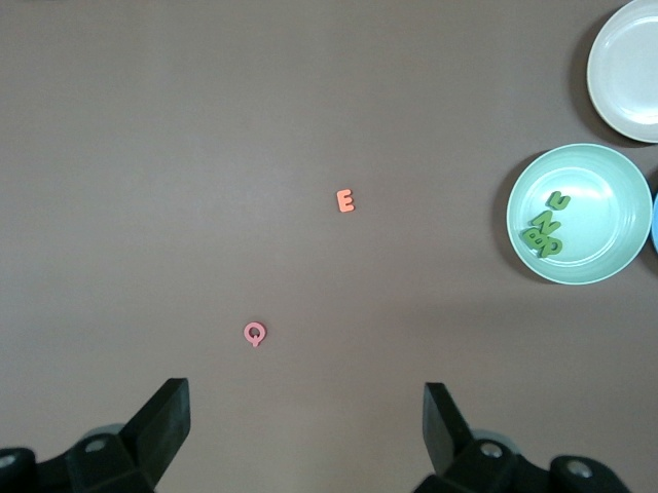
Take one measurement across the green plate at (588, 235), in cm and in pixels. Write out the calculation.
True size ≈ 19.7 cm
Edge pixels: (579, 144), (579, 283)
Size in the image = 283 - 144 = 139 px
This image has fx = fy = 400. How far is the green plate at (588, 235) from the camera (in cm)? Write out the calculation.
Distance = focal length · true size / size in the image = 400 · 19.7 / 139 = 56.7 cm
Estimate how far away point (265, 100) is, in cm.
59.4
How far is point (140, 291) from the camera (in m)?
0.633
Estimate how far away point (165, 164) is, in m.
0.612
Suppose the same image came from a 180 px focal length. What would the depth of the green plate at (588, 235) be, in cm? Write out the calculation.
Distance = focal length · true size / size in the image = 180 · 19.7 / 139 = 25.5 cm
